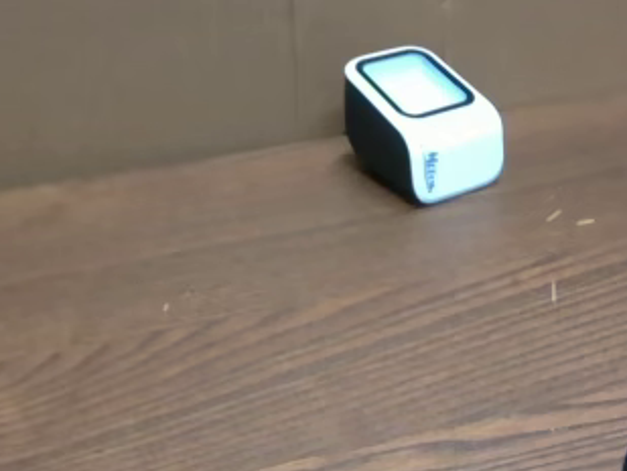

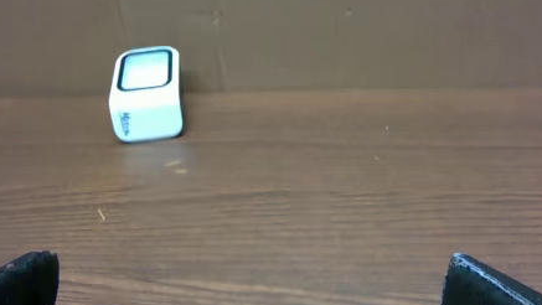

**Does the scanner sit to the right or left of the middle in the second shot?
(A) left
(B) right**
(A)

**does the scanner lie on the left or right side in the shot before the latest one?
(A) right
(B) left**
(A)

